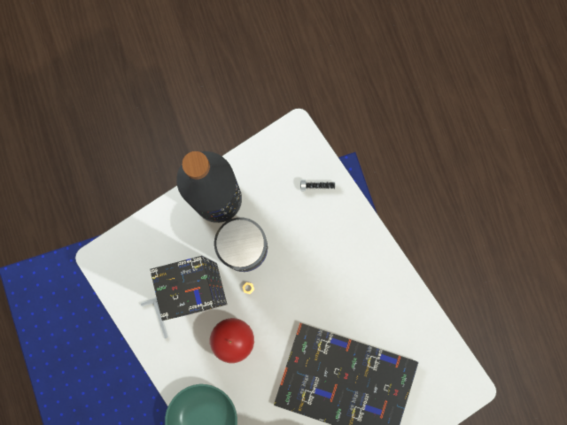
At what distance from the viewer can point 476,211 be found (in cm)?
198.6

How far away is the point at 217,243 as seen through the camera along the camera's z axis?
1005 millimetres

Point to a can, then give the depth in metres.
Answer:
(241, 244), 1.005 metres

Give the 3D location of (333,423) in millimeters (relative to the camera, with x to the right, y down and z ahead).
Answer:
(75, 315, 1072)

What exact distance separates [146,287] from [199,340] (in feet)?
0.380

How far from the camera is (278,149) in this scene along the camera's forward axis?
113.2 cm

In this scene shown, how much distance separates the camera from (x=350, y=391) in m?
1.078

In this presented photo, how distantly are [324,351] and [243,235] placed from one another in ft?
0.749

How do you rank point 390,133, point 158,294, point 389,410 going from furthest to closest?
point 390,133
point 389,410
point 158,294

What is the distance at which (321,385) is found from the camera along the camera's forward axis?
107.8cm

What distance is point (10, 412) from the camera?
1.918m

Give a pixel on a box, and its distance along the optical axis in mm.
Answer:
(188, 287), 890 mm

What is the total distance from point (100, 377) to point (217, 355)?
192 millimetres

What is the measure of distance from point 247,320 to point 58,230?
1045 mm

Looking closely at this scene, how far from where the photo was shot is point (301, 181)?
3.638 ft

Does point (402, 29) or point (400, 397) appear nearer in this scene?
point (400, 397)

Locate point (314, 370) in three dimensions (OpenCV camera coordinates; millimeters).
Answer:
(47, 238, 1081)

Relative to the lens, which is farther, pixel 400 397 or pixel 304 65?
pixel 304 65

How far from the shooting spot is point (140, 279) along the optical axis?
3.635 ft
